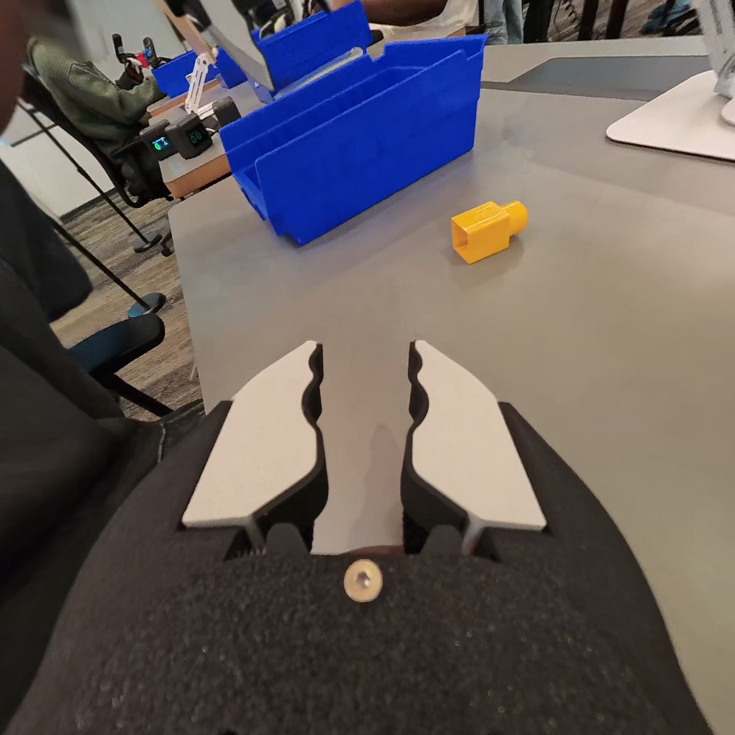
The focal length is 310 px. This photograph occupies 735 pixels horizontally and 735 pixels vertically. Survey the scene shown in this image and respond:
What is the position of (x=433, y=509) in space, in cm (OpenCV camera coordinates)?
(1.5, 3.2, 6.9)

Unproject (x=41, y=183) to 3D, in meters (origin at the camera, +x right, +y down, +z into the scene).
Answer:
(-3.747, -2.110, 3.545)

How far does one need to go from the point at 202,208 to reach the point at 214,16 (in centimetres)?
38.5

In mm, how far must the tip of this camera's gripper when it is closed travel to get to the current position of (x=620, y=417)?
147

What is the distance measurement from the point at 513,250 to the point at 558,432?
0.17 metres

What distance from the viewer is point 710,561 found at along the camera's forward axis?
12.9cm

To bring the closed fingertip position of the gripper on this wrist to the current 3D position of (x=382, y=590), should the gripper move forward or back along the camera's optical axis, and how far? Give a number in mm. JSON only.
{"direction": "back", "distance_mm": 95}

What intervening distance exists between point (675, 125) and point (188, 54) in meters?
1.98

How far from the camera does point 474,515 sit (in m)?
0.06

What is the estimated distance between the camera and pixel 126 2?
2954mm

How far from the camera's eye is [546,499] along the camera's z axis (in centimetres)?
6.6

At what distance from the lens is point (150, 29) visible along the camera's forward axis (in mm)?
3068

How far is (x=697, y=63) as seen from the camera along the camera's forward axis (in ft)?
1.22

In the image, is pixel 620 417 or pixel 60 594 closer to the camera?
pixel 620 417

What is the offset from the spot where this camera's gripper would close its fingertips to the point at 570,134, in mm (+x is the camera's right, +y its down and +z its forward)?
(237, -261, 215)

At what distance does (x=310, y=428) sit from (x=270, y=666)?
4.8cm

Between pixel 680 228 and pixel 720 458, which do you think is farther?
pixel 680 228

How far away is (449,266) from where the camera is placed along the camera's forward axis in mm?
284

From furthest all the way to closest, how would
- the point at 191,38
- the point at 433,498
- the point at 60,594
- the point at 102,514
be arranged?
the point at 191,38 > the point at 102,514 > the point at 60,594 > the point at 433,498

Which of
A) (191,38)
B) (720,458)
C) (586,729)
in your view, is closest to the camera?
(586,729)

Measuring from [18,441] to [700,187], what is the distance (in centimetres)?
57.0

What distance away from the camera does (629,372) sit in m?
0.18

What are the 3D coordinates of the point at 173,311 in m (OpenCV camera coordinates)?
(-1.167, -0.339, 1.853)

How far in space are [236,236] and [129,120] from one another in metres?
1.85

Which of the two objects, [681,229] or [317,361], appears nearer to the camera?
[317,361]

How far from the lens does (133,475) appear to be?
29.8 cm

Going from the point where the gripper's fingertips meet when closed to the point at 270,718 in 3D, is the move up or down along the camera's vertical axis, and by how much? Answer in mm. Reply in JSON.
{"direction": "down", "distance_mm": 52}
